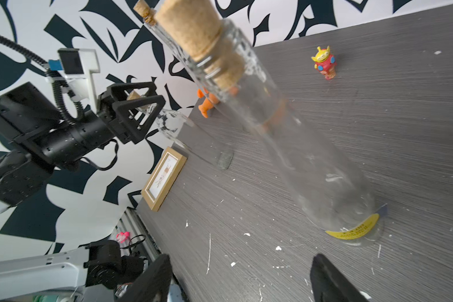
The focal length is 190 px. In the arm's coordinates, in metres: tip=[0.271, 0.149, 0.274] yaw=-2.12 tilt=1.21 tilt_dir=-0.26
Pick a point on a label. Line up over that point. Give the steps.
Label: pixel (361, 230)
Where the gripper would land: (360, 294)
Gap right in the image ≈ 0.036 m
Gap up in the image ≈ 0.047 m
Image right, in the arm's axes = (cos(yaw), sin(yaw)) = (cos(-2.12), sin(-2.12)) = (-0.522, -0.853)
Image up, in the arm's axes = (-sin(yaw), cos(yaw)) = (0.853, -0.522)
Move = gap right × image right + gap up × image up = 0.036 × (-0.522, -0.853) + 0.047 × (0.853, -0.522) = (0.021, -0.055) m
Goal = tip + move = (0.271, 0.149) + (0.021, -0.055) = (0.292, 0.094) m
Length of the move = √(0.021² + (-0.055)²) = 0.059 m
Lined up already (within 0.02 m)? 0.059 ≥ 0.02, so no
